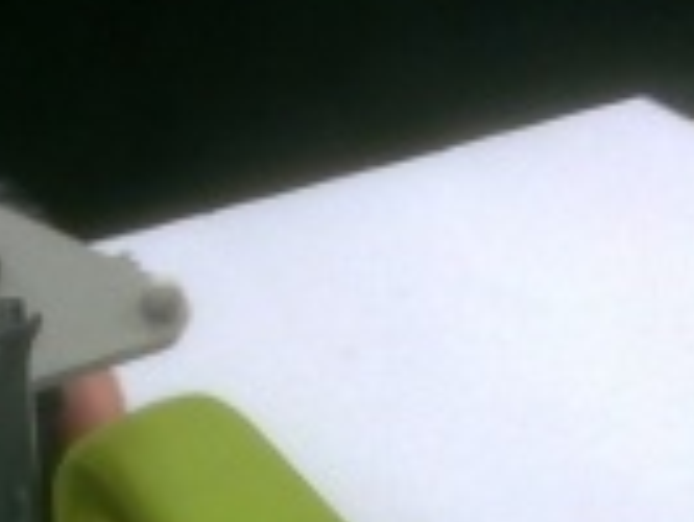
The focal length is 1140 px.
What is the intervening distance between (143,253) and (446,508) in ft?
0.703

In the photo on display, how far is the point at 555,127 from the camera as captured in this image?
0.595 meters

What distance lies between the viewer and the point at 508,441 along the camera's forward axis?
38.0 centimetres

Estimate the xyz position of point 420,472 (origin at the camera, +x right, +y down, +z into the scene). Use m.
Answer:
(0.023, 0.069, 0.368)

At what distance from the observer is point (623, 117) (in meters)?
0.597

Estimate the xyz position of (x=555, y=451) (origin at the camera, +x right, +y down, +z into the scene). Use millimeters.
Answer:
(68, 63, 373)

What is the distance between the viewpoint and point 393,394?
1.332 ft

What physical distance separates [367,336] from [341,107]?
77.3 cm

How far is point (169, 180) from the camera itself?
1.074 metres

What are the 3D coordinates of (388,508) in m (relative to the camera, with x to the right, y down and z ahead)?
(0.013, 0.078, 0.354)

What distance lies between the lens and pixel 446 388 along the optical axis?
406mm

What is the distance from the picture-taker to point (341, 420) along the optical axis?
0.394 meters

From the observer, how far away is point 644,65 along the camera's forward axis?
1.459m

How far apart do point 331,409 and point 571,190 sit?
7.49 inches

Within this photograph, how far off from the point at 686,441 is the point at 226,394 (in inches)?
6.28

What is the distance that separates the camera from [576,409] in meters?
0.392

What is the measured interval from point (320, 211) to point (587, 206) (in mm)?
121
